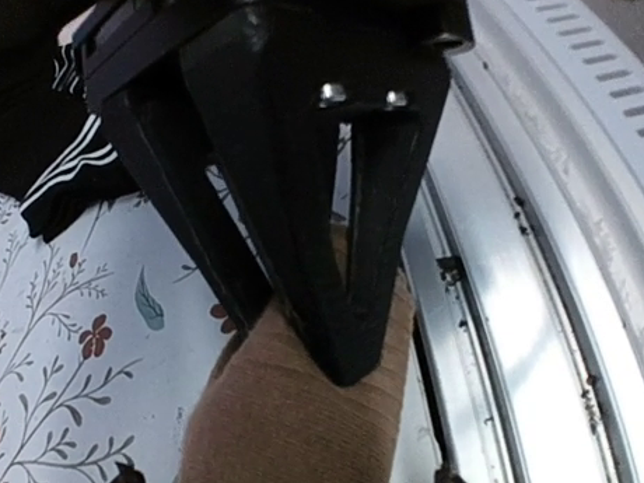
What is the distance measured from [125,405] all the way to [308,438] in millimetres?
95

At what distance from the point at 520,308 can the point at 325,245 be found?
7.5cm

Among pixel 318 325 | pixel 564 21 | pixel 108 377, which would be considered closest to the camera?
pixel 318 325

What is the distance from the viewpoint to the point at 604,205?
0.462 feet

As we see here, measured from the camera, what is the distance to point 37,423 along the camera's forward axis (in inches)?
6.30

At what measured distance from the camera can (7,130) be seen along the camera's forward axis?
268 millimetres

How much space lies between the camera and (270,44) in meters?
0.071

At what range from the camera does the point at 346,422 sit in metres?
0.096

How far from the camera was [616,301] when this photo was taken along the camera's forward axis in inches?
4.90

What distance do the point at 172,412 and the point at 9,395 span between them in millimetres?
92

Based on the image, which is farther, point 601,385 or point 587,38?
point 587,38

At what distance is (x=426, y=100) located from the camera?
0.354ft

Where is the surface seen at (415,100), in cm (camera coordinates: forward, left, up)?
(10.4, -2.1, 3.2)

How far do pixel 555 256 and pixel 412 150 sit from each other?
0.066 metres

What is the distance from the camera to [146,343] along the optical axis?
0.166m

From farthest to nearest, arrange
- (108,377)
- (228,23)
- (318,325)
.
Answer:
1. (108,377)
2. (318,325)
3. (228,23)

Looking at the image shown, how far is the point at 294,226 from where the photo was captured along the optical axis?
0.086 meters

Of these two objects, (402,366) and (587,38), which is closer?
(402,366)

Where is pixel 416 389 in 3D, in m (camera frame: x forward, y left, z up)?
(0.132, -0.028, -0.042)

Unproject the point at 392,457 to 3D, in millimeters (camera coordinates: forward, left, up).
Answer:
(102, -17, -50)

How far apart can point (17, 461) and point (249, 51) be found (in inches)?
7.22

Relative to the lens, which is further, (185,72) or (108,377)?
(108,377)

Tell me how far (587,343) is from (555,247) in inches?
1.30
